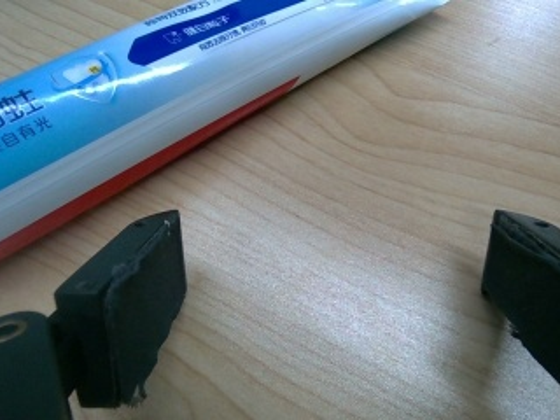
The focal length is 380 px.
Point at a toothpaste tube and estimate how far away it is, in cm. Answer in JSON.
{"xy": [51, 139], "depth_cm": 9.1}
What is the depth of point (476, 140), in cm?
12.7
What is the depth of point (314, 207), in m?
0.116
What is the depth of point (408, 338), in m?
0.097
